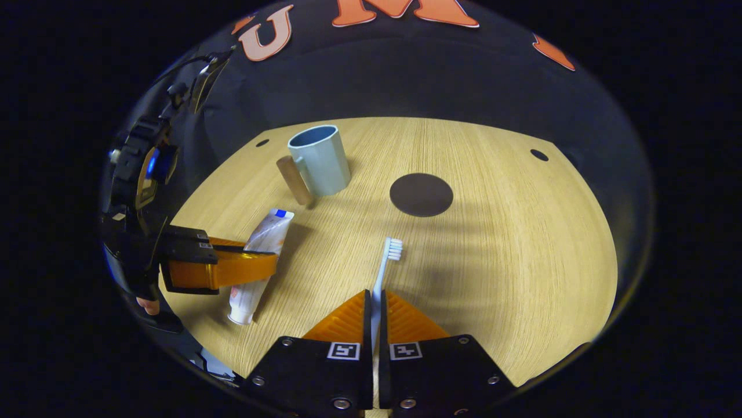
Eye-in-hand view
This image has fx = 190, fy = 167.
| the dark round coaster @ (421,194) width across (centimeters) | 9.2 |
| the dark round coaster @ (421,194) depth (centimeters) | 25.3 |
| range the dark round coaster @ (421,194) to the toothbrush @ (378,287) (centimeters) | 15.8 |
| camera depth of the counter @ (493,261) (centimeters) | 17.3 |
